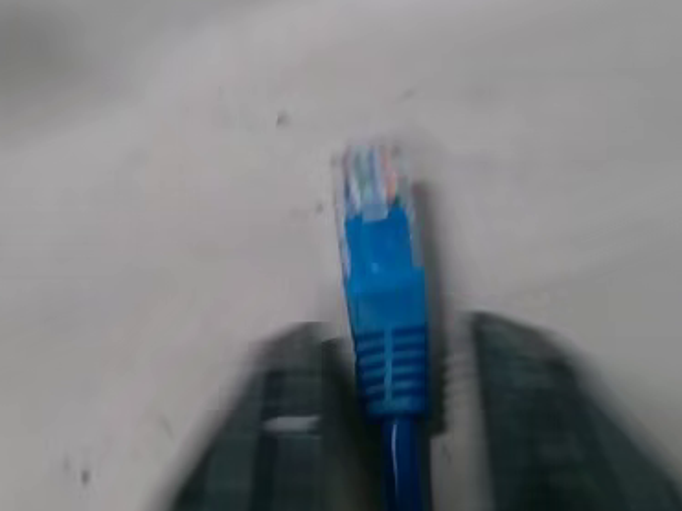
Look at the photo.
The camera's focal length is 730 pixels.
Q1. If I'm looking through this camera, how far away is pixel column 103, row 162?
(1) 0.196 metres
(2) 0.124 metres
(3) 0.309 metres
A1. 2

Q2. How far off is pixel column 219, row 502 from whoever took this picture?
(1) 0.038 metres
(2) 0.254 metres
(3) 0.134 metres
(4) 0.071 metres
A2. 4

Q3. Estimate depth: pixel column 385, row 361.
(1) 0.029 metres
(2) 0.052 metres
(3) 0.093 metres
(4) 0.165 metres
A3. 3

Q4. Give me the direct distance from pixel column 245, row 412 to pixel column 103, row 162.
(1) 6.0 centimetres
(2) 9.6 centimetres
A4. 1

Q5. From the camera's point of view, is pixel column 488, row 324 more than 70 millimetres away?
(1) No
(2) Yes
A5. 2

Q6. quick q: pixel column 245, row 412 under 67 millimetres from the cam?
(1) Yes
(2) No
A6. 2

